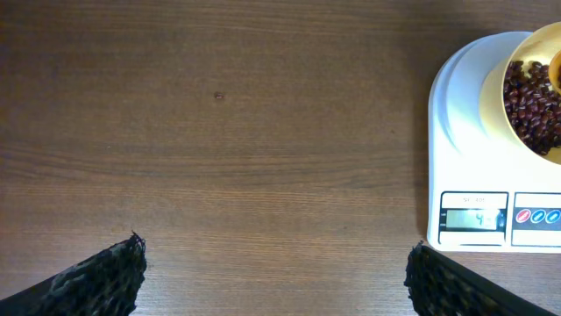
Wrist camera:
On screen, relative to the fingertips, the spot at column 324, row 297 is lower.
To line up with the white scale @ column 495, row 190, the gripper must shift right.
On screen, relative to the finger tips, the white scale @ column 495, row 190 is higher.
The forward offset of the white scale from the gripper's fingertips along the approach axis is 17.1 centimetres.
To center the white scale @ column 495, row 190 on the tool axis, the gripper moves 21.7 centimetres right and 8.1 centimetres down.
